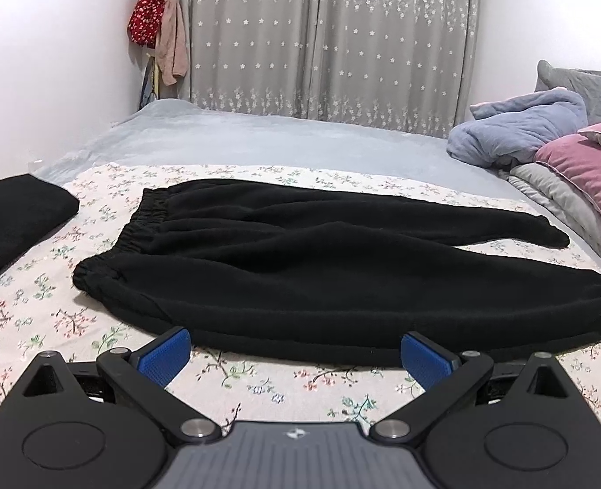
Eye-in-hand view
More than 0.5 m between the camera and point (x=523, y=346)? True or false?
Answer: false
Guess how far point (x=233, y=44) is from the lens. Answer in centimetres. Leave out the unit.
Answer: 201.2
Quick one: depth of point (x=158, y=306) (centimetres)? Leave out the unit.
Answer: 27.6
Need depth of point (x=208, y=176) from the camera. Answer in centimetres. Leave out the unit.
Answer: 63.4
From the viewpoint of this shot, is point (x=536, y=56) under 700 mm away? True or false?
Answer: false
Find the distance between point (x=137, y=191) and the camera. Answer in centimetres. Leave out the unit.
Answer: 54.7
